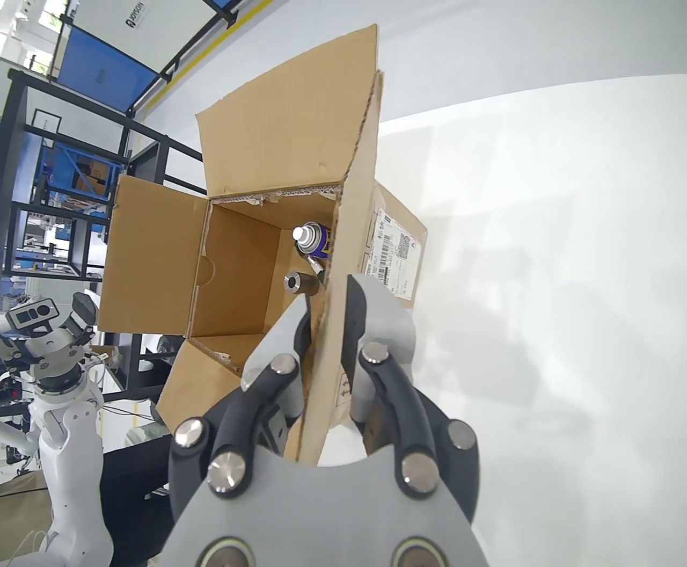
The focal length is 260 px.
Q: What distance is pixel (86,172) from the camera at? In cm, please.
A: About 255.6 cm
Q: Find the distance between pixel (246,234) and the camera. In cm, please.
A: About 44.9 cm
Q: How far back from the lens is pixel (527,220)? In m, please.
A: About 0.285 m
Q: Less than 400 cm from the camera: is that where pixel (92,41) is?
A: Yes
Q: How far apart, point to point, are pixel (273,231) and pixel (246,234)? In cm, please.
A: About 5.8 cm
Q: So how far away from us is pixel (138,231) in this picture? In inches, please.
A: About 13.9 in
